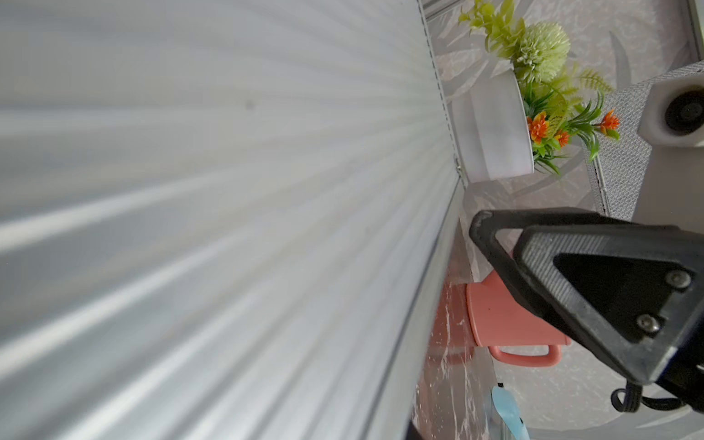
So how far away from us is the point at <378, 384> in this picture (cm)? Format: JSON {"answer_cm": 8.5}
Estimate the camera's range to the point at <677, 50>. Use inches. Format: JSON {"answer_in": 20.8}
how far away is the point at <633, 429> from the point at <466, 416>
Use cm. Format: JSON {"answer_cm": 48.1}
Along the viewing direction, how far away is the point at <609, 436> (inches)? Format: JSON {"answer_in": 24.4}
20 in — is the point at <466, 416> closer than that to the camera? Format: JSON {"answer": true}
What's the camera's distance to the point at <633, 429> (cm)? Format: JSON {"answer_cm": 60.6}
